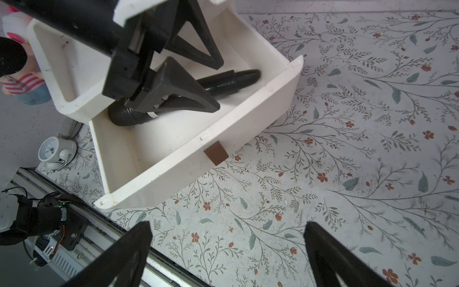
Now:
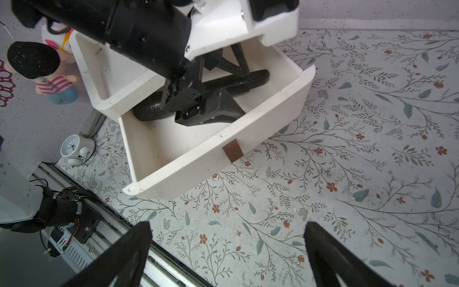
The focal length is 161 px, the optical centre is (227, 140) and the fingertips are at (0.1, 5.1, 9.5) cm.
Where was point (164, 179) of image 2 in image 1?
[140, 190]
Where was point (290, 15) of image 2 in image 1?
out of view
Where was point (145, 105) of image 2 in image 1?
[121, 108]
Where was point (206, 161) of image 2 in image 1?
[187, 166]
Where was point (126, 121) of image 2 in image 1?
[99, 126]
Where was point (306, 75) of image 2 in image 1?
[293, 67]
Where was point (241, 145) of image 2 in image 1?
[225, 146]
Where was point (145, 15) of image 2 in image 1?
out of view
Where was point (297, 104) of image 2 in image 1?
[285, 98]
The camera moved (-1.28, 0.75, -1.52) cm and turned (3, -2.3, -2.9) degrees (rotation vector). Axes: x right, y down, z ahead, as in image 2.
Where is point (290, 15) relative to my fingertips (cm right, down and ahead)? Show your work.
In image 1: out of view, so can't triangulate
Depth: about 11.9 cm
Right of the camera: about 4.7 cm
Down from the camera: about -8.6 cm
From the fingertips = (right, down, depth) - fingertips = (4.7, -8.6, 11.9) - (0.1, 5.1, 9.5) = (4.6, -13.7, 2.4) cm
Between the fingers? no
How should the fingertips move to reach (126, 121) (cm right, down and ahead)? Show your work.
In image 1: (99, 126)
Lens distortion: small
Corrected for the turn = (99, 126) rotated by (-3, 2.3, 2.9) degrees = (110, 129)
Shift in x = 110 - 126 = -16 px
Pixels from centre = 110 - 227 = -117 px
Depth = (focal length * move right - pixels from centre * move ahead) / shift = (161 * (-1.28) - (-117) * (-1.52)) / (-16) = (-206.08 - 177.84) / (-16) = -383.92 / (-16) = 24.0 cm
Right of the camera: about -15.1 cm
Down from the camera: about -2.6 cm
From the fingertips = (right, down, depth) - fingertips = (-15.1, -2.6, 24.0) - (0.1, 5.1, 9.5) = (-15.2, -7.7, 14.5) cm
Between the fingers? no
